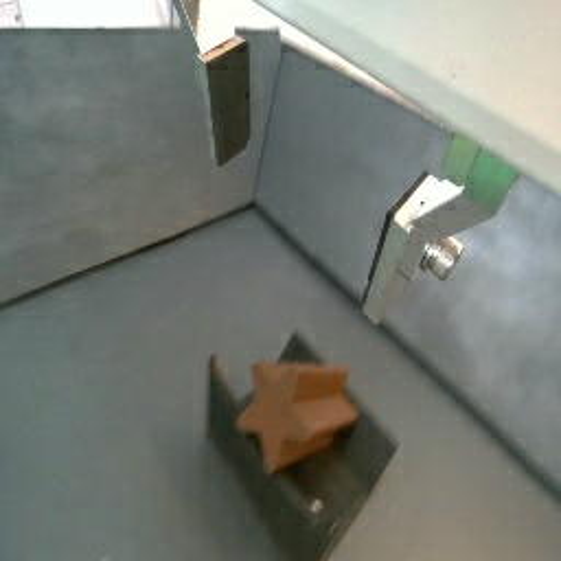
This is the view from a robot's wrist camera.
pixel of the star:
(296, 415)
farther from camera (the point at (454, 211) vs the point at (329, 97)):
point at (329, 97)
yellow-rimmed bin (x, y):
Can't see any yellow-rimmed bin.
depth to the point at (82, 518) (centimetres):
24.5
